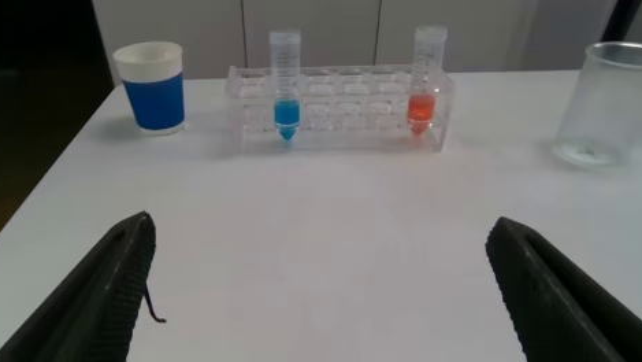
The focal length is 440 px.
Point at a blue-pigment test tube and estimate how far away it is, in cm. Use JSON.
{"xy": [282, 39], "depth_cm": 44.3}
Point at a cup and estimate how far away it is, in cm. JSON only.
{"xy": [148, 61], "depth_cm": 47.5}
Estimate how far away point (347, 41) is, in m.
1.324
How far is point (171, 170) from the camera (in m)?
0.479
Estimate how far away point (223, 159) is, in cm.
49.4
